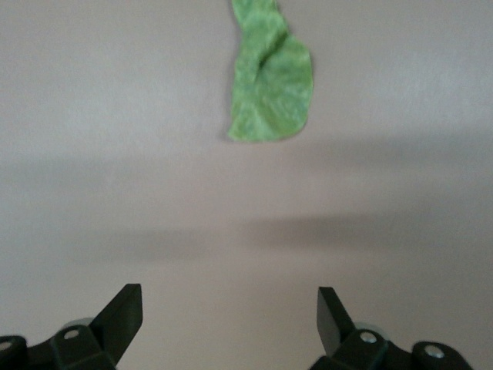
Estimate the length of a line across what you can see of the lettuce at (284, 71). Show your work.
Real size ~ 7.2 cm
Edge pixels: (234, 70), (312, 72)
Size in the image = sqrt((312 - 234)**2 + (72 - 70)**2) = 78 px
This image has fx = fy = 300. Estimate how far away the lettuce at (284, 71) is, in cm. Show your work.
Depth = focal length * real size / size in the image = 300 * 7.2 / 78 = 27.7 cm
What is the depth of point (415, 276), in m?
0.316
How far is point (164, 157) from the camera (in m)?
0.308
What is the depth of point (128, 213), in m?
0.323
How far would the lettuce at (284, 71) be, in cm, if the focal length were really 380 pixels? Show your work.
Depth = focal length * real size / size in the image = 380 * 7.2 / 78 = 35.1 cm
